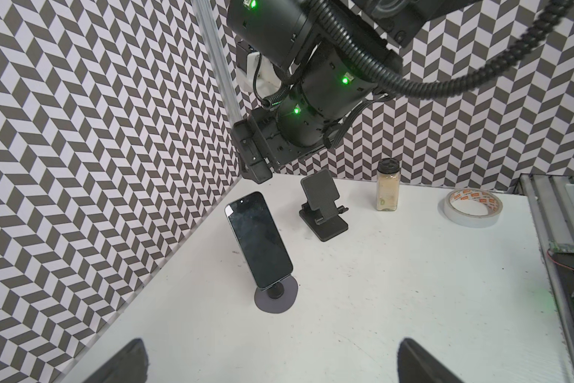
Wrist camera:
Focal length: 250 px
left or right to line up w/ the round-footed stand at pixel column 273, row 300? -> Should be right.
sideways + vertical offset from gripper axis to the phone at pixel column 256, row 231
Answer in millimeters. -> To line the gripper up with the phone at pixel column 256, row 231 in its own frame, it should move 15 millimeters to the left and 140 millimeters down.
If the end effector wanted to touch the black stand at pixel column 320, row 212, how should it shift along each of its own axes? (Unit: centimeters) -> In the end effector's own frame, reaching the black stand at pixel column 320, row 212 takes a move of 11.7 centimeters to the right, 15.9 centimeters down and 40.4 centimeters forward.
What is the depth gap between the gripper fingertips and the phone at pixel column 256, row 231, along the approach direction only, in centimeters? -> Around 30.4 centimeters forward.
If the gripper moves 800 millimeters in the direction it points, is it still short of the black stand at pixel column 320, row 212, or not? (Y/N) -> N
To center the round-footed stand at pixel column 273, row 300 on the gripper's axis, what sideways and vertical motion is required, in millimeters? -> To line the gripper up with the round-footed stand at pixel column 273, row 300 in its own frame, it should move 14 millimeters to the right and 267 millimeters down.
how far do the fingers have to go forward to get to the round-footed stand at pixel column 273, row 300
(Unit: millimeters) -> I'd say 284 millimeters.
